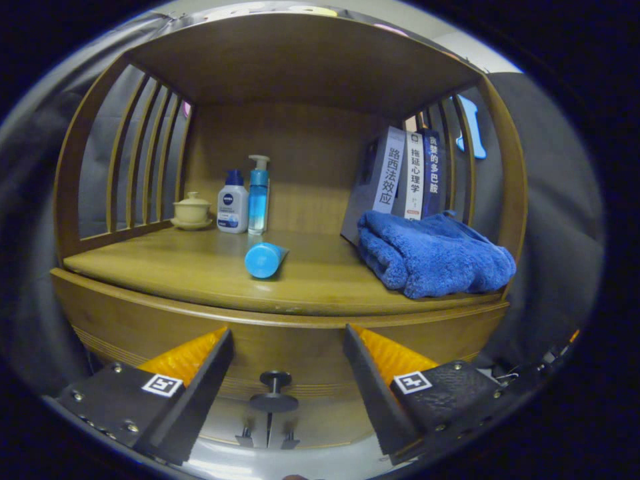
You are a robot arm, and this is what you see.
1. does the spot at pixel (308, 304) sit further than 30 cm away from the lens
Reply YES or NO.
NO
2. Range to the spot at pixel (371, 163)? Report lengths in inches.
About 16 in
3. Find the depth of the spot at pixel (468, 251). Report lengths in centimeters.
About 18 cm
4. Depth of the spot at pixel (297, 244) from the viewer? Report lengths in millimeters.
About 368 mm
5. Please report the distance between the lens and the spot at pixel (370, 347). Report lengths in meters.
About 0.12 m
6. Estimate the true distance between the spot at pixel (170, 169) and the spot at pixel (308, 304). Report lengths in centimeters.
About 46 cm
